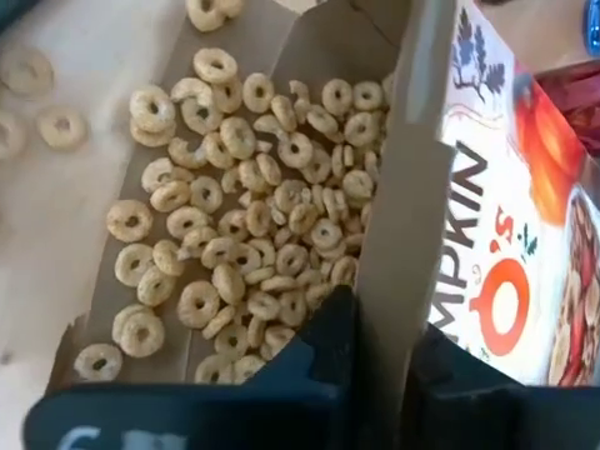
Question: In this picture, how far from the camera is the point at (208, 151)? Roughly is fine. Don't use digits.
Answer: Sixteen centimetres.

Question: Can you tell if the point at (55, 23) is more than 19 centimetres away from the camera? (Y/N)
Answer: N.

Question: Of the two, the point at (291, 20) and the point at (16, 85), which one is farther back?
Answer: The point at (291, 20).

